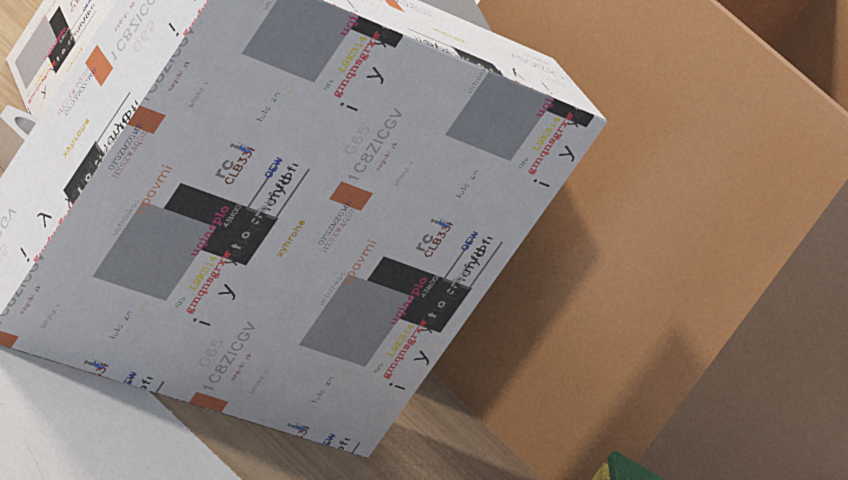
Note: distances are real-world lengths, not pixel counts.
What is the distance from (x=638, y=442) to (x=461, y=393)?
0.095 metres

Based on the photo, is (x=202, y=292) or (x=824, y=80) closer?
(x=202, y=292)

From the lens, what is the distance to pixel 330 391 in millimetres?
1428

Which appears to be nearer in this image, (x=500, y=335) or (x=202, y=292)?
(x=202, y=292)

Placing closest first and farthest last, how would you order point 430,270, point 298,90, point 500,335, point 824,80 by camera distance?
point 298,90 → point 430,270 → point 500,335 → point 824,80

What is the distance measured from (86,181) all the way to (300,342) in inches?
5.52

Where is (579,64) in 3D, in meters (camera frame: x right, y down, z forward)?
(0.071, -0.080, 1.567)

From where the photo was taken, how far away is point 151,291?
1353 mm

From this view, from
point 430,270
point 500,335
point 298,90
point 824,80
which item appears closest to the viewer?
point 298,90

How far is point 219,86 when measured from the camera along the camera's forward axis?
130.8 cm

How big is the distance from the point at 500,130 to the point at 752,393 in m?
0.262

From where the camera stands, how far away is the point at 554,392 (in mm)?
1566

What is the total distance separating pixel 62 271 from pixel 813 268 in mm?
379

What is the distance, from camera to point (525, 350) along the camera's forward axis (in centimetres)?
157.5

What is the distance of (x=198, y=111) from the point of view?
1310 mm

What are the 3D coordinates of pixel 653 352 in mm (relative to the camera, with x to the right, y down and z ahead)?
(103, 51, 1541)

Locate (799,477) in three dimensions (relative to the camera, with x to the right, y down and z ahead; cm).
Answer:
(18.8, 11.9, 171.1)

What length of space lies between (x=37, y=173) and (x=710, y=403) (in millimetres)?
374

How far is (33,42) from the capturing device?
1597mm

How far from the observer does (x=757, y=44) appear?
1.522 m

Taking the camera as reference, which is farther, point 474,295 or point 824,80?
point 824,80

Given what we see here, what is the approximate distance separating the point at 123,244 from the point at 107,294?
0.024 meters

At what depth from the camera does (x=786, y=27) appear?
1.832 metres
